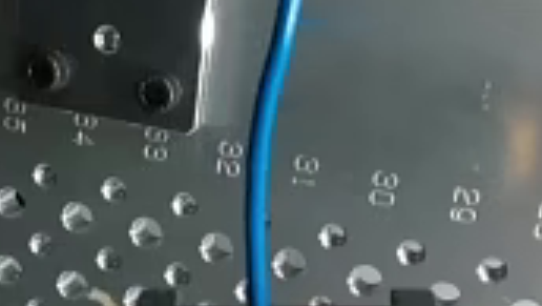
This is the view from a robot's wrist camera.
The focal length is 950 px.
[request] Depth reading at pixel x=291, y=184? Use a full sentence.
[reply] Relative to the camera, pixel x=291, y=184 sits at a depth of 0.239 metres.
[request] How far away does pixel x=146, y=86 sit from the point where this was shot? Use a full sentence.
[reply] The scene depth at pixel x=146, y=86 is 0.237 metres.
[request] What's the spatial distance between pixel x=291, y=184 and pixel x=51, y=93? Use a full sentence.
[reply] A string stretched from pixel x=291, y=184 to pixel x=51, y=93 would measure 0.065 metres.
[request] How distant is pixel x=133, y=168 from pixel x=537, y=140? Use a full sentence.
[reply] The 3D distance between pixel x=537, y=140 and pixel x=133, y=168 comes to 0.102 metres.
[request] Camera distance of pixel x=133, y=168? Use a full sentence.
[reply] The scene depth at pixel x=133, y=168 is 0.248 metres.
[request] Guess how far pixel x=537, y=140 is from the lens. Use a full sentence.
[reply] Pixel x=537, y=140 is at a depth of 0.221 metres.
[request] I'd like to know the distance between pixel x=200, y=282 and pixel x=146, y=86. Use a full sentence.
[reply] Taking depth into account, pixel x=200, y=282 and pixel x=146, y=86 are 0.054 metres apart.
